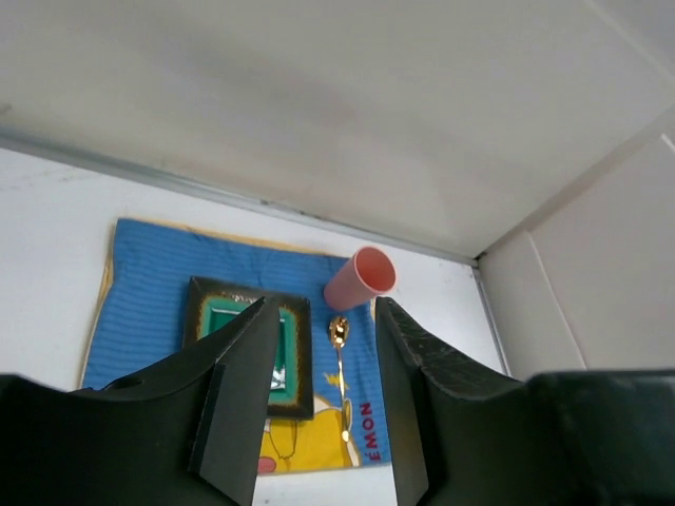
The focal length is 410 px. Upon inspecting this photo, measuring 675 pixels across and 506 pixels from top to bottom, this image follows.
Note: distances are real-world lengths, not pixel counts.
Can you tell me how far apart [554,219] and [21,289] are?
3.354 feet

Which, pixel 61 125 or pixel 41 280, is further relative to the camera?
pixel 61 125

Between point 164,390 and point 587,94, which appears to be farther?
point 587,94

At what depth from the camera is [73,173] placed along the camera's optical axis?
64.3 centimetres

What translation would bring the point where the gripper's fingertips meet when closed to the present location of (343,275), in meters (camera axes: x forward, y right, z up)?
(0.559, 0.011, -0.012)

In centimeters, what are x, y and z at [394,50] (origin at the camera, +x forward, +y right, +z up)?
(58.9, 7.8, 30.0)

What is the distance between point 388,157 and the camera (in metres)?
0.770

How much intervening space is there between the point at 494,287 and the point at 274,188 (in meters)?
0.637

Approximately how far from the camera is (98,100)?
0.596m

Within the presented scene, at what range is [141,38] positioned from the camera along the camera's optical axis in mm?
531

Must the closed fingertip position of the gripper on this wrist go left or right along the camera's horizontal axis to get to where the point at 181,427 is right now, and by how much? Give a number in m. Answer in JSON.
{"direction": "left", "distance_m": 0.018}

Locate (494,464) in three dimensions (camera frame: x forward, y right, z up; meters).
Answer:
(0.045, 0.017, -0.023)

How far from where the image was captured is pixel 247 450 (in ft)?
0.338

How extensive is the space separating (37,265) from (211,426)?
612 millimetres

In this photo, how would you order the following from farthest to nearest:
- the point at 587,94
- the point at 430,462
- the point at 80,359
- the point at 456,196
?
the point at 456,196
the point at 587,94
the point at 80,359
the point at 430,462

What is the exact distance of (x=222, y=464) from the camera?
8.2 cm

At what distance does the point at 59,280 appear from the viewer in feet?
1.820

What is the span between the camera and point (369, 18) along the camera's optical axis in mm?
547

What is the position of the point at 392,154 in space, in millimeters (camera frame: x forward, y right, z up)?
(763, 97, 193)

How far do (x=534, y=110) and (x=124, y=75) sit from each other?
65.7 centimetres

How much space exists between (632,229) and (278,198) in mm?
704

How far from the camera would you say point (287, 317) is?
69.4 cm

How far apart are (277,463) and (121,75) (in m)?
0.585

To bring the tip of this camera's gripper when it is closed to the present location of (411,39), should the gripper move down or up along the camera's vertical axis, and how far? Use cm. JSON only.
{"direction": "up", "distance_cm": 32.6}

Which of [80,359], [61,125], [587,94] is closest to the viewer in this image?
[80,359]

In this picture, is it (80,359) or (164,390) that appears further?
(80,359)

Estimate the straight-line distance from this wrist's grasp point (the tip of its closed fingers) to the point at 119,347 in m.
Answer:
0.502
